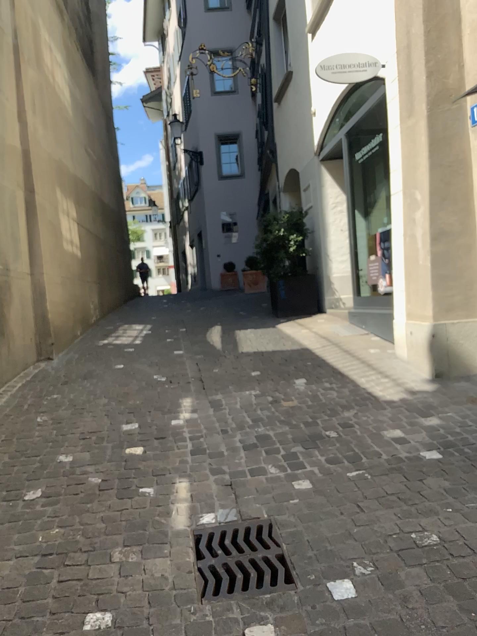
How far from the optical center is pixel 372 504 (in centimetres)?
250

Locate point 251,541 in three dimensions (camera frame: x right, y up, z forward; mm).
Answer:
(50, -989, 2330)

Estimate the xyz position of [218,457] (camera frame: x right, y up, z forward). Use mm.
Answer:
(-124, -839, 3162)

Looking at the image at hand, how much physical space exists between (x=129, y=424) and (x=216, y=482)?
1092 mm

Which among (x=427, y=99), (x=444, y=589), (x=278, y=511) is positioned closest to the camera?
(x=444, y=589)

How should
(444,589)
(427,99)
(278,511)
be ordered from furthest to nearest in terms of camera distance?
(427,99) → (278,511) → (444,589)

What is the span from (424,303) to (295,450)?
186 cm

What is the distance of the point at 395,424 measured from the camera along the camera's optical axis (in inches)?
134

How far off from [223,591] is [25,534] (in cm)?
101

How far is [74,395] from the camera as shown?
4.45 meters

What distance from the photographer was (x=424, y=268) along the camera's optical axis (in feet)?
14.0

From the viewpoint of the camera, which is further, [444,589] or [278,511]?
[278,511]

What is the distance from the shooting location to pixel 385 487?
2650 millimetres

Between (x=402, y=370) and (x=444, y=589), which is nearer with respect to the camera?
(x=444, y=589)

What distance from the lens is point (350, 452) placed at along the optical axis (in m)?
3.08

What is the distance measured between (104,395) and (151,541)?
224 centimetres

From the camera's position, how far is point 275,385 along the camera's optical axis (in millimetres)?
4441

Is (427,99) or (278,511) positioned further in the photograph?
(427,99)

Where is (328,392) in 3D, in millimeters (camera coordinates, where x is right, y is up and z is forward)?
(687, -594, 4129)

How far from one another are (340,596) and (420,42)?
13.6 feet

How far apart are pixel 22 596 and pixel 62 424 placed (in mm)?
1830

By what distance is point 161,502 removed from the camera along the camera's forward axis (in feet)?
8.77

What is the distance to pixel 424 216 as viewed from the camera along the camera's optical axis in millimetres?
4273
